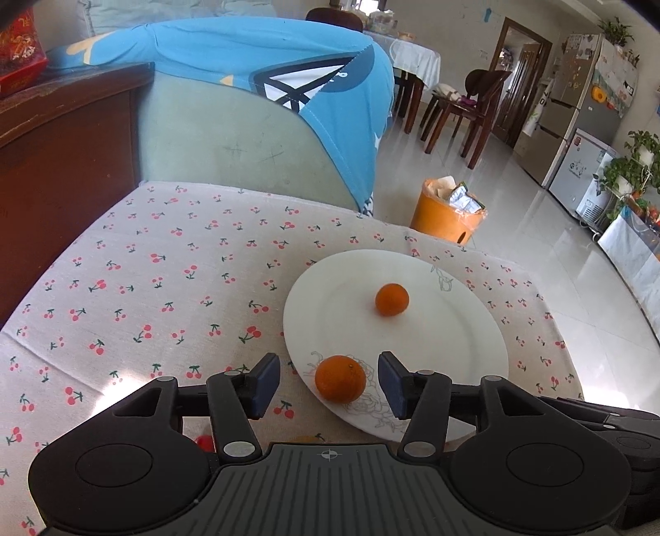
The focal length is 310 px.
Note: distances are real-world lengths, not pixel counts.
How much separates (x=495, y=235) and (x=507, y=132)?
385.5 centimetres

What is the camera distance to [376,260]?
319 millimetres

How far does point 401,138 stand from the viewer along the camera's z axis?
6.846 feet

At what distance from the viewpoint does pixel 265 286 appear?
27.7cm

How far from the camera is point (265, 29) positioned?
24.3 centimetres

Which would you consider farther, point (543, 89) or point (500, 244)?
point (543, 89)

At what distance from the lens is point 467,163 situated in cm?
206.0

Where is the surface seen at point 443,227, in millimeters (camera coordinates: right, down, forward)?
(292, -152, 760)

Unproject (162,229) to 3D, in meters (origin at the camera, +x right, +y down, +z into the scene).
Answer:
(-0.184, -0.061, 0.297)

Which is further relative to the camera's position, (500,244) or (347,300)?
(500,244)

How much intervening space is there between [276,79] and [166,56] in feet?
0.509

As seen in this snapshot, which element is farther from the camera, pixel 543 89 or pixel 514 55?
pixel 514 55

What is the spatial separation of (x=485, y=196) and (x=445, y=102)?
2.477ft

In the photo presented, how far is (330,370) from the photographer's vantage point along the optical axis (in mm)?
187

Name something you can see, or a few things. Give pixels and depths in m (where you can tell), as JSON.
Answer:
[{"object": "orange bin", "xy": [448, 215], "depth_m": 0.731}, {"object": "blue cloth", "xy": [268, 70], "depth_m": 0.272}, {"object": "white plate", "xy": [433, 330], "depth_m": 0.274}, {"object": "wooden cabinet", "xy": [62, 173]}, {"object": "cherry-print tablecloth", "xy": [165, 289], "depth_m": 0.243}]

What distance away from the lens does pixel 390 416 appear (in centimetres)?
19.6

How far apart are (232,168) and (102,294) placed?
22.6cm

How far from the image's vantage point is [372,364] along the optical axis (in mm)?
235
